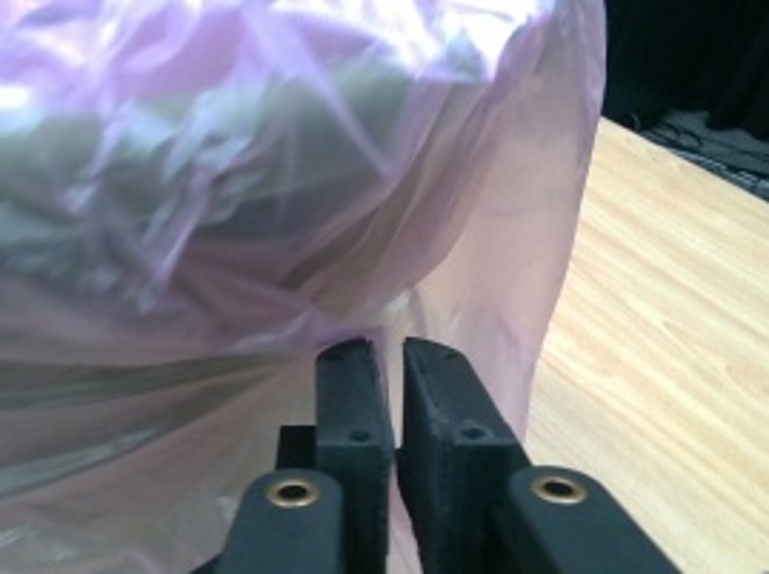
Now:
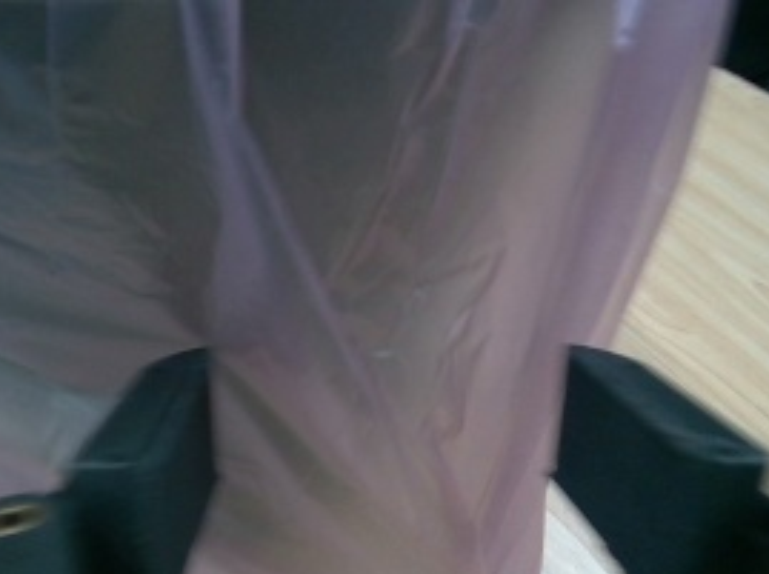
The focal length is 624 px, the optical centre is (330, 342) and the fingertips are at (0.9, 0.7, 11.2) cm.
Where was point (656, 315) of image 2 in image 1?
[581, 361]
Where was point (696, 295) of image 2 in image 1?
[615, 339]
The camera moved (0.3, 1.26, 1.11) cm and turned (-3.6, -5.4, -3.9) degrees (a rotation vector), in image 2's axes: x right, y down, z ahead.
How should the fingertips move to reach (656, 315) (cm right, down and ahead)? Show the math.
Match in image 1: (581, 361)
Lens distortion: small
Corrected for the turn = (581, 361) rotated by (3.6, 5.4, 3.9) degrees = (651, 342)
Shift in y = 342 - 315 = 27 px
Pixels from centre = 342 - 342 = 0 px
Depth = (focal length * move down - pixels from centre * move ahead) / shift = (624 * 1.26 - 0 * 1.11) / 27 = (786.24 - 0) / 27 = 786.24 / 27 = 29.1 cm
Right of the camera = (x - centre x) * depth / focal length = (656 - 330) * 29.1 / 624 = 15.2 cm
Down from the camera = (y - centre y) * depth / focal length = (315 - 342) * 29.1 / 624 = -1.3 cm
From the fingertips = (right, down, depth) - fingertips = (15.2, -1.3, 29.1) - (0.9, 0.7, 11.2) = (14.3, -2.0, 17.9) cm
Is that point where the fingertips would close? no
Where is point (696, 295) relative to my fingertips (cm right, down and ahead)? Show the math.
Match in image 1: (615, 339)
Lens distortion: small
Corrected for the turn = (615, 339) rotated by (3.6, 5.4, 3.9) degrees = (691, 321)
Shift in y = 321 - 295 = 26 px
Pixels from centre = 321 - 342 = -21 px
Depth = (focal length * move down - pixels from centre * move ahead) / shift = (624 * 1.26 - (-21) * 1.11) / 26 = (786.24 - (-23.31)) / 26 = 809.55 / 26 = 31.1 cm
Right of the camera ≈ 18.4 cm
Down from the camera ≈ -2.4 cm
From the fingertips = (right, down, depth) - fingertips = (18.4, -2.4, 31.1) - (0.9, 0.7, 11.2) = (17.5, -3.1, 19.9) cm
Is that point where the fingertips would close? no
